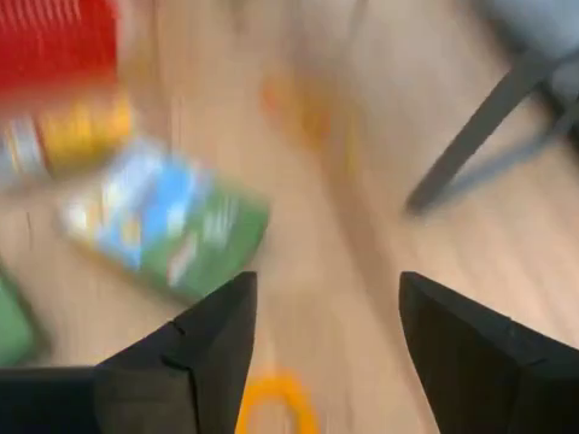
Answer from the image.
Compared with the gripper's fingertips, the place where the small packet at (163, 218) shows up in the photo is higher.
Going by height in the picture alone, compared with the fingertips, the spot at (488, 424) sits lower.
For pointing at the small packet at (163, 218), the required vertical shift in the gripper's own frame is down.
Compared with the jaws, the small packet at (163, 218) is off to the left.
